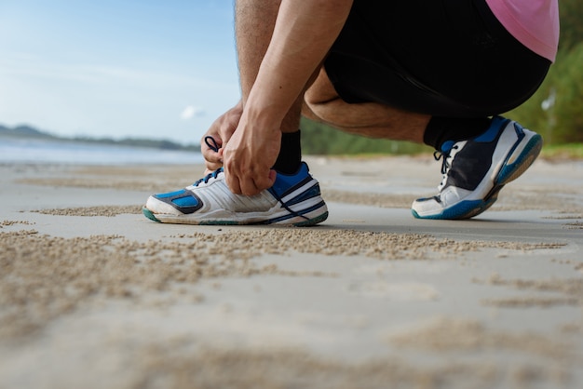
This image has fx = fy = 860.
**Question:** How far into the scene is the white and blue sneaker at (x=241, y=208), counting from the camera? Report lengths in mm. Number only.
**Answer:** 1396

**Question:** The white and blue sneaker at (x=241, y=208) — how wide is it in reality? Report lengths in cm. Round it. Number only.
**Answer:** 10

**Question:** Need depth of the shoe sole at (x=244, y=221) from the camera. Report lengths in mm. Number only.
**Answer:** 1398

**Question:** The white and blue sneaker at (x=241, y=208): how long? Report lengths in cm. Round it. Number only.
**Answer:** 29

